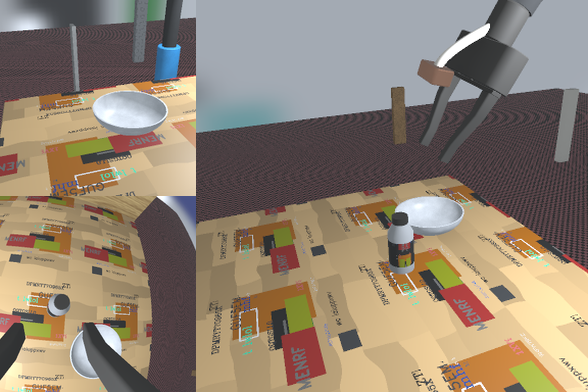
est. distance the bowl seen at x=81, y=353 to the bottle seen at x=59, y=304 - 179 millimetres.
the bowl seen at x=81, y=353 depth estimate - 323 millimetres.
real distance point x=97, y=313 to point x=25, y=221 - 412 millimetres.
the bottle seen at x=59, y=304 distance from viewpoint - 226 millimetres.
